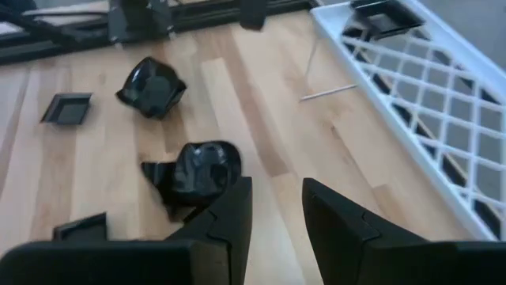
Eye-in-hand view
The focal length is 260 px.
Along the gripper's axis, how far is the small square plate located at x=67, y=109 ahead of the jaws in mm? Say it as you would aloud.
Three hundred twelve millimetres
